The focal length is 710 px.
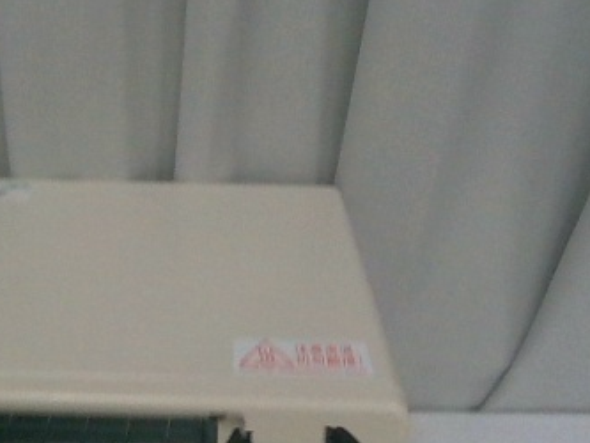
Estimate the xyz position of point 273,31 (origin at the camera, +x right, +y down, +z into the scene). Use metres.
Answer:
(-0.013, -0.104, 0.399)

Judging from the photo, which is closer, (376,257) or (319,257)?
(319,257)

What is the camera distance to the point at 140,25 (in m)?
0.385

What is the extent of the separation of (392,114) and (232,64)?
9.5 cm

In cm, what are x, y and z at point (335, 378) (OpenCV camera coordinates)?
(1.6, 6.1, 27.6)

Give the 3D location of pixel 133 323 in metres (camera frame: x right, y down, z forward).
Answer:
(-0.070, 0.044, 0.299)

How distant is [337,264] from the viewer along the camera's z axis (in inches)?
14.01

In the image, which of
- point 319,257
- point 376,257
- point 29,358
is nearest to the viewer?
point 29,358

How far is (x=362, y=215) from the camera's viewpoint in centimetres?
45.3

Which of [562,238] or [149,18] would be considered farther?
[562,238]

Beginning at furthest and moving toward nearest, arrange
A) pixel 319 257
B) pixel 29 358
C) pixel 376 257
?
1. pixel 376 257
2. pixel 319 257
3. pixel 29 358

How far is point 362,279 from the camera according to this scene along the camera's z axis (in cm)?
34.6

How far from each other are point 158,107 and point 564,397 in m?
0.383

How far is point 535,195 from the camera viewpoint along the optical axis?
47.0 cm

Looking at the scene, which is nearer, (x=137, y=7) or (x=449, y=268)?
(x=137, y=7)

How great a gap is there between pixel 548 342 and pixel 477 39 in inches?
8.99

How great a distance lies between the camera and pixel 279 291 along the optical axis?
1.083ft

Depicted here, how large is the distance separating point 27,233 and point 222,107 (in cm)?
13.2

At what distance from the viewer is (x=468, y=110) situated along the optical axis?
0.430 metres

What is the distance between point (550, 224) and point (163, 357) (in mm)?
301

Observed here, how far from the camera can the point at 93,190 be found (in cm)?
41.4

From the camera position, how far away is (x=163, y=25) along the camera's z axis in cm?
39.0

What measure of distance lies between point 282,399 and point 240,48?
213 millimetres
